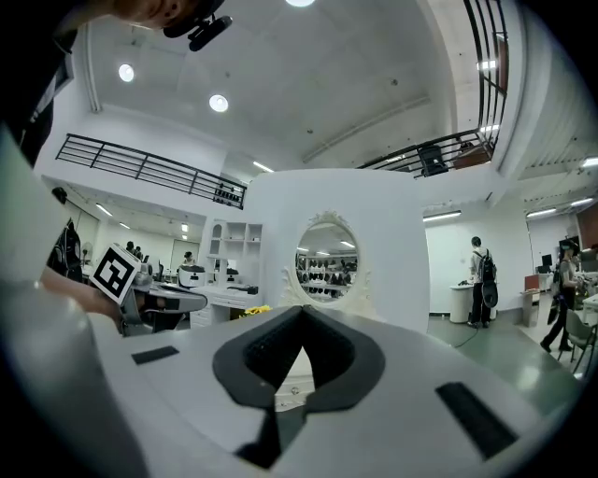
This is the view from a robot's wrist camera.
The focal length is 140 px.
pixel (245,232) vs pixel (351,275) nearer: pixel (351,275)
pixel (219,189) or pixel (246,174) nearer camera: pixel (219,189)
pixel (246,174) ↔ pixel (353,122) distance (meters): 4.18
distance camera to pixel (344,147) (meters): 4.70
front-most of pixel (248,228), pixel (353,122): pixel (248,228)
